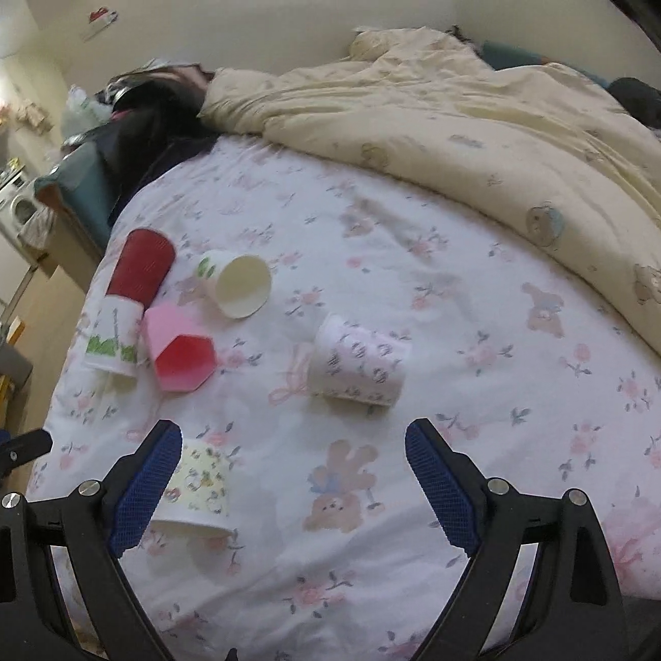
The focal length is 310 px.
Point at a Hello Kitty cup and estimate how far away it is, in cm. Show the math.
Location: (357, 364)
Edge pixels: (311, 352), (405, 369)
Size in pixels = sqrt((405 - 311)^2 + (369 - 352)^2) = 96 px
True size: about 7.1 cm
Distance from the camera = focal length * true size / size in pixels = 310 * 7.1 / 96 = 22.9 cm
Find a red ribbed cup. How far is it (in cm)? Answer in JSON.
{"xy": [143, 270], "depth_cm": 38.5}
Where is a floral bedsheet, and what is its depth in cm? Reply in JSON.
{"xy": [484, 316], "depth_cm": 26.6}
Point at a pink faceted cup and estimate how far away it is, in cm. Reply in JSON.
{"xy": [179, 351], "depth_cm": 27.7}
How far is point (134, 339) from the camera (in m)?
0.319
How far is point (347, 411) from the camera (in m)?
0.259
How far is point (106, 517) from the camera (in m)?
0.061
